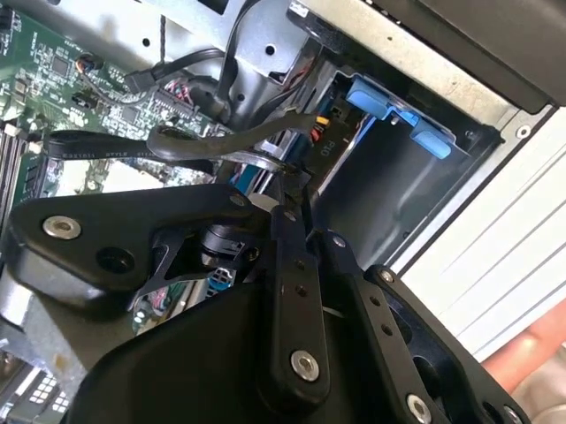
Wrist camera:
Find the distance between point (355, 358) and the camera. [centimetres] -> around 7.8 centimetres
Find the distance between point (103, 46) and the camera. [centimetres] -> around 26.7 centimetres
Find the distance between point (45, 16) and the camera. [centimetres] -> around 25.8 centimetres
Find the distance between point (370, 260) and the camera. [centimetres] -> around 18.7 centimetres
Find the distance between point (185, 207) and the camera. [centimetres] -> around 9.5 centimetres
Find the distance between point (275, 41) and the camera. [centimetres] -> around 18.0 centimetres
